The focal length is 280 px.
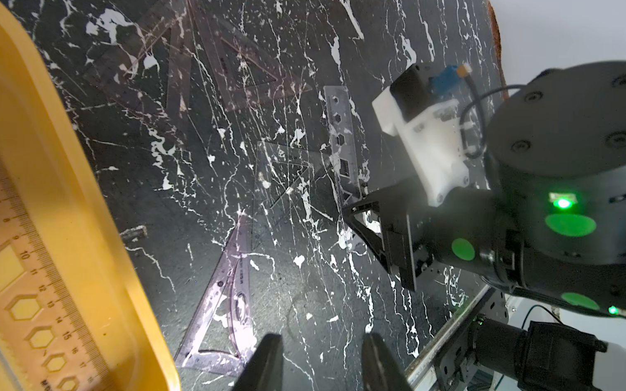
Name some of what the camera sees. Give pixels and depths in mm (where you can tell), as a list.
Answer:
- clear straight stencil ruler [340,142]
- purple set square [220,313]: 221 mm
- clear set square [280,181]
- storage box [66,189]

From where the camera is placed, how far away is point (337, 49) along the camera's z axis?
29.1 centimetres

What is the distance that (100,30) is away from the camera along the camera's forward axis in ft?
0.609

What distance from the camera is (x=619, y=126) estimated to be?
10.1 centimetres

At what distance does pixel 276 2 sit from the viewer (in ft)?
0.835

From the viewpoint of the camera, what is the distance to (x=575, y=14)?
0.426 metres

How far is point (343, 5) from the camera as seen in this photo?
298 millimetres

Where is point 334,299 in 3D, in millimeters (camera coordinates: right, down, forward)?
(22, 97, 280)

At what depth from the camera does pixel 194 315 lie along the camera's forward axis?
211 mm

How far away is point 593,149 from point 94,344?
275 millimetres

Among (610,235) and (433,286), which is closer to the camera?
(610,235)

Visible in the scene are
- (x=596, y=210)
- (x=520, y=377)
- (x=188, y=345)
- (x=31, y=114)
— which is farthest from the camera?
(x=520, y=377)

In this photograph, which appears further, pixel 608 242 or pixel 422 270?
pixel 422 270

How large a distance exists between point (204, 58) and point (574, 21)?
578mm

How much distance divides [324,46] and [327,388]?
0.320m

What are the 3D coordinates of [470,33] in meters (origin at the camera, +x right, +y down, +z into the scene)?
(0.263, -0.252, 0.446)

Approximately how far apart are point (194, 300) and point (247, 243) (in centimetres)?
5.4

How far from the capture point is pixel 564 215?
4.53 inches
